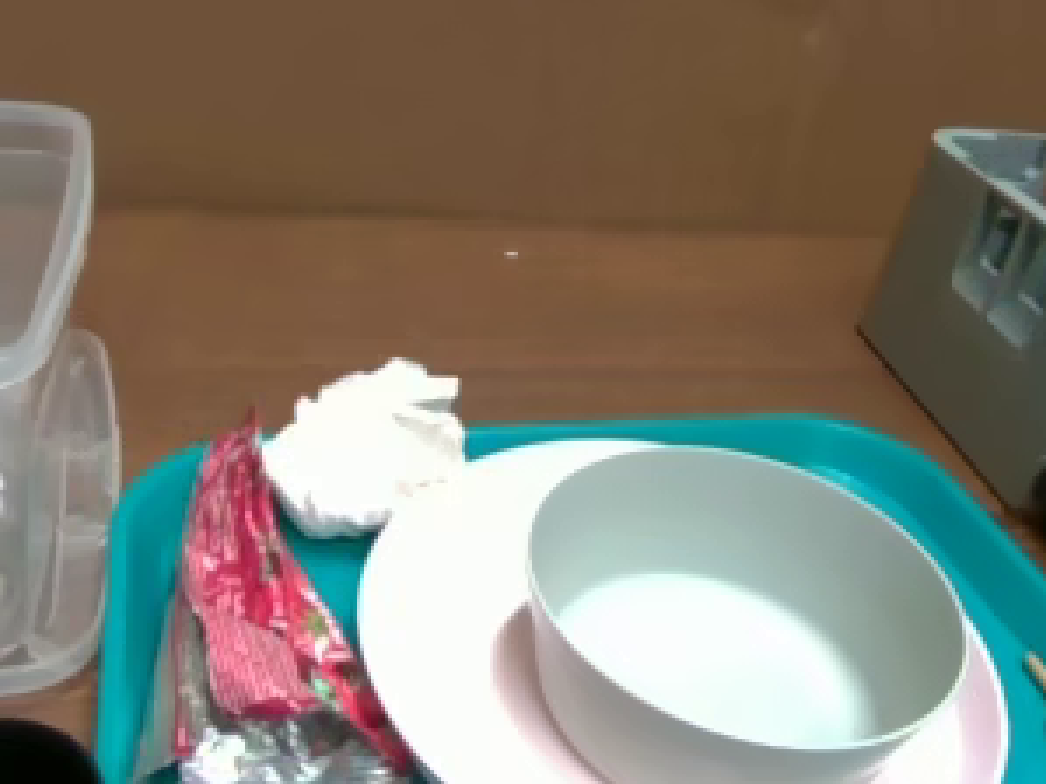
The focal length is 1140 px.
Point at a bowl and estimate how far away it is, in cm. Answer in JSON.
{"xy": [746, 607], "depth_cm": 36.3}
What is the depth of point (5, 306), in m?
0.42
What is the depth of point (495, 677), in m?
0.32
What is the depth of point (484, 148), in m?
0.61
